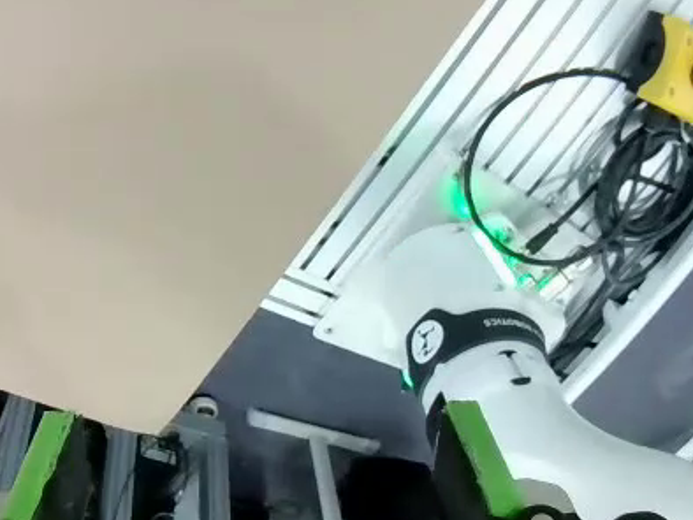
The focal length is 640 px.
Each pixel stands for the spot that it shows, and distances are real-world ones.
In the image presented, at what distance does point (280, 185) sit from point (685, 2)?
42.1 centimetres

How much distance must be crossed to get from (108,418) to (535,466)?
33.6cm

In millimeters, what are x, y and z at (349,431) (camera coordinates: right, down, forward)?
(15, 529, 1929)

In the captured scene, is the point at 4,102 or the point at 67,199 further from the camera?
the point at 67,199

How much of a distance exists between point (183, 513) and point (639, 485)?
62.62 inches

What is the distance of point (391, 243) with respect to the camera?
1.971 ft

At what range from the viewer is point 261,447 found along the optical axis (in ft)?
6.271

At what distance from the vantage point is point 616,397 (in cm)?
73.9

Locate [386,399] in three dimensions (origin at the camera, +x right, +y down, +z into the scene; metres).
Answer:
(0.123, 0.414, 1.870)

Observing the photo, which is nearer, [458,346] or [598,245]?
[458,346]

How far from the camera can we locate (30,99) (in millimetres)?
321

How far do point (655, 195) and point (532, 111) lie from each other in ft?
0.630

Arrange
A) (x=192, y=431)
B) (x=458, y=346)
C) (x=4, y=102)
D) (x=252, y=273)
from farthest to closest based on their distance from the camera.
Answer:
(x=192, y=431) > (x=458, y=346) > (x=252, y=273) > (x=4, y=102)

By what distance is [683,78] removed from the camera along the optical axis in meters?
0.478

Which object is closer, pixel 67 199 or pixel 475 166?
pixel 67 199

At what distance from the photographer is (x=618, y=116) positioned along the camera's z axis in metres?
0.563

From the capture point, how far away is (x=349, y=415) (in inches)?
74.22

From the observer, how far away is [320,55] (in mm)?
341

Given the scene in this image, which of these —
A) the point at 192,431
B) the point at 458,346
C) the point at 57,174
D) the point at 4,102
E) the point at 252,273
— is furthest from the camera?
the point at 192,431

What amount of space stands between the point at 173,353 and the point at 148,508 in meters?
1.542

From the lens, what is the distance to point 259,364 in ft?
5.539

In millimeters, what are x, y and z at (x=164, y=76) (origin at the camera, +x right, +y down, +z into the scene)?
(-98, -101, 331)

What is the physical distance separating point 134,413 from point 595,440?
0.354m
